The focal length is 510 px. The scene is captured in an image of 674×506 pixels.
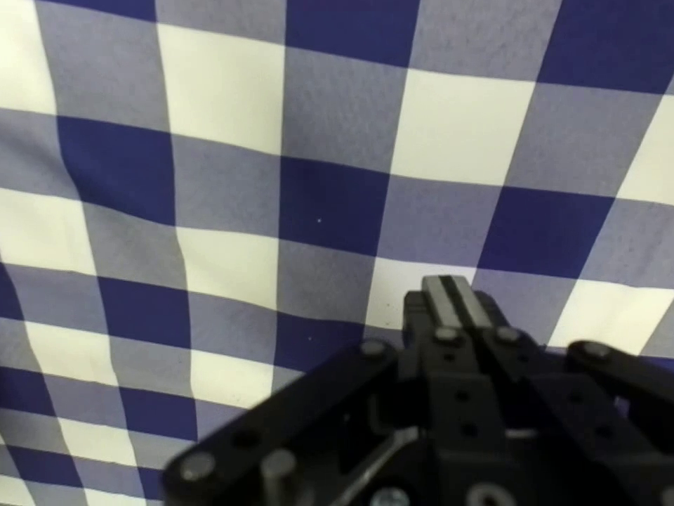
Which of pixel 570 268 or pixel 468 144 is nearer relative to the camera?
pixel 468 144

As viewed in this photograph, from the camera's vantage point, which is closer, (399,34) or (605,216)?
(399,34)

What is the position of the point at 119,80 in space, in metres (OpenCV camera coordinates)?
(-0.081, -0.064, 0.194)

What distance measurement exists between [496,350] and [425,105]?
3.92 inches

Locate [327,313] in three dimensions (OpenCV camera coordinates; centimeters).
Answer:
(-0.5, 2.9, 24.9)

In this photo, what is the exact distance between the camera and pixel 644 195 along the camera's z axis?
0.197 meters

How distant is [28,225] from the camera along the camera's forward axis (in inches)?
9.35

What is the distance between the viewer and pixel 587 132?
18.6cm

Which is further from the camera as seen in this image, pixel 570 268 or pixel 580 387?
pixel 570 268

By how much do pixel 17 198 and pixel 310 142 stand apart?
0.135 meters

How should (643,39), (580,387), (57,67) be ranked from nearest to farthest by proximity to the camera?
(580,387) < (643,39) < (57,67)

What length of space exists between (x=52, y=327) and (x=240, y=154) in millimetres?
154

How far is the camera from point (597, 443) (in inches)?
3.39

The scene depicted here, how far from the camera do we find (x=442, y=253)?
222 millimetres

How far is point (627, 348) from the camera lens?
0.241m

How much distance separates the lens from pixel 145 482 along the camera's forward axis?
358 mm

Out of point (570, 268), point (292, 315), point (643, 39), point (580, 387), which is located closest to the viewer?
point (580, 387)

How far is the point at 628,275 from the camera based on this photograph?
0.219 m

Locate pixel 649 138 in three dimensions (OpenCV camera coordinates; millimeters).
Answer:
(113, -41, 185)

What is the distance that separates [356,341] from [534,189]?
11.3cm

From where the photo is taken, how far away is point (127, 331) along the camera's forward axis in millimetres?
271

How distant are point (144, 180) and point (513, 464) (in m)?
0.187

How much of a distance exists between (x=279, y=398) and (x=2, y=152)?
0.185 m
